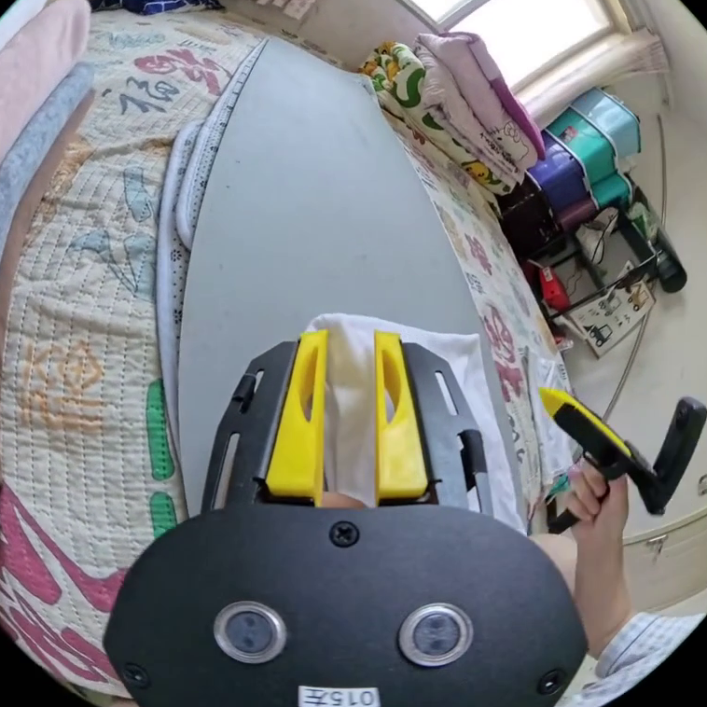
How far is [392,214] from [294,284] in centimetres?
26.8

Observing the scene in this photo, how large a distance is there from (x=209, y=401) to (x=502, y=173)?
1575 mm

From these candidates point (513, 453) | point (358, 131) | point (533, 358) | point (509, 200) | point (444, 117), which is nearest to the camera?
point (513, 453)

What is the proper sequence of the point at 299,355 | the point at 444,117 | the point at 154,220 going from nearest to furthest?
the point at 299,355 → the point at 154,220 → the point at 444,117

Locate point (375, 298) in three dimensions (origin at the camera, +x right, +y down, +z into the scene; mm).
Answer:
(25, -62, 291)

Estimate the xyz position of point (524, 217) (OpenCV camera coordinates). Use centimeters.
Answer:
(121.1, -91.9, 144.1)

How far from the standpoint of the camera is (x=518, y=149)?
0.88 m

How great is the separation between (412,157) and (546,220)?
4.939 feet

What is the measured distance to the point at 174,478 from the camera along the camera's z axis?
0.14m

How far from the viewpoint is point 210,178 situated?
0.20 meters

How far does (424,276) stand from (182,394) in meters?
0.35

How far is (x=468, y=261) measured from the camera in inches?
23.78

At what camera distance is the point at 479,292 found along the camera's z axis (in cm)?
56.3

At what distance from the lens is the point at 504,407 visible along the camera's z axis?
402mm

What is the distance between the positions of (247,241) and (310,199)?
4.72 inches

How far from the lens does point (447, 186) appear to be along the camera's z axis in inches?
30.78

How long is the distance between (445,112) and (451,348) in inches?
42.29

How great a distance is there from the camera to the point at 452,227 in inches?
24.39

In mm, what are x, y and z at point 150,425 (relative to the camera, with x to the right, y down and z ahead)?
(-132, 50, 138)

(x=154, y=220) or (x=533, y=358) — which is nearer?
(x=154, y=220)

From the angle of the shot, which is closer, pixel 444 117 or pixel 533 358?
pixel 533 358

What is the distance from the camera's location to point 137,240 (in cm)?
16.0

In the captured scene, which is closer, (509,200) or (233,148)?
(233,148)
